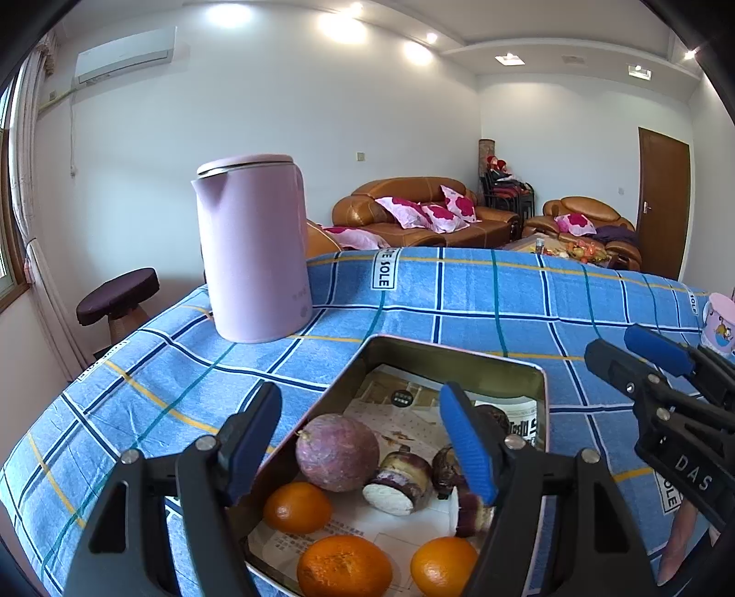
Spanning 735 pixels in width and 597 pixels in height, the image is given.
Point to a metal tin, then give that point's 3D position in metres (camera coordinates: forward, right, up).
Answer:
(460,363), at (0.217, 0.082, -0.040)

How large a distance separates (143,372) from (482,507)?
1.108 feet

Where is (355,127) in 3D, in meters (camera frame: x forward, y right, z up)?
(2.267, -0.041, 1.786)

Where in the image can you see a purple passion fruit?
[336, 453]

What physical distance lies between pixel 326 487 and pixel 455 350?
0.139m

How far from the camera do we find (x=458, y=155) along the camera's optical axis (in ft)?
10.795

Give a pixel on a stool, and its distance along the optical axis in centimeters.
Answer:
[117, 294], 111.7 centimeters

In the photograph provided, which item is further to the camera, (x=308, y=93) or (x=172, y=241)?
(x=308, y=93)

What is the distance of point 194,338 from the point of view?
314 millimetres

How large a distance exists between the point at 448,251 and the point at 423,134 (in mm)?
3231

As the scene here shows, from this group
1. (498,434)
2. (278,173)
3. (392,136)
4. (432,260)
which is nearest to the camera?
(498,434)

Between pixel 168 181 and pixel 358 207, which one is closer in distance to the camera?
pixel 168 181

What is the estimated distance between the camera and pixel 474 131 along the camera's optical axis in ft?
11.048

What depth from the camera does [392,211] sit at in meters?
2.211

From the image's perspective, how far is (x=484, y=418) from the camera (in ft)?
0.282

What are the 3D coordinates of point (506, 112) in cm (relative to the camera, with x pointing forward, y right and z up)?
(301.9, 224.5, 307.4)

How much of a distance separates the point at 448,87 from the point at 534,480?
171.28 inches

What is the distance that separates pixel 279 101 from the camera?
1.744m

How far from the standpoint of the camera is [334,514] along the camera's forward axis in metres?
0.144

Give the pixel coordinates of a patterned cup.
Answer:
[721,322]

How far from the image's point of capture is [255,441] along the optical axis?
82 mm

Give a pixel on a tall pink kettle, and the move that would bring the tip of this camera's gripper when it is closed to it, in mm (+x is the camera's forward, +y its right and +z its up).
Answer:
(253, 248), offset (151, -114, 105)
